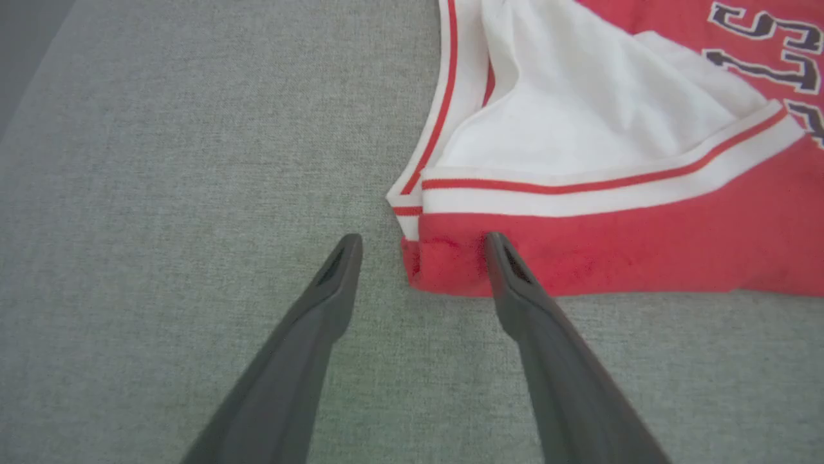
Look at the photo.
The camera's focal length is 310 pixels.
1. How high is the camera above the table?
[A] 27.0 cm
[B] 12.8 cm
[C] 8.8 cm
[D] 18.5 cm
[B] 12.8 cm
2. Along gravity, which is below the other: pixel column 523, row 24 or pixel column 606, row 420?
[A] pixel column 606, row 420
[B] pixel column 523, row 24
[B] pixel column 523, row 24
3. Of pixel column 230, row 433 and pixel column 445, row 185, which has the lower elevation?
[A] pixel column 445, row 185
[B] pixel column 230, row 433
[A] pixel column 445, row 185
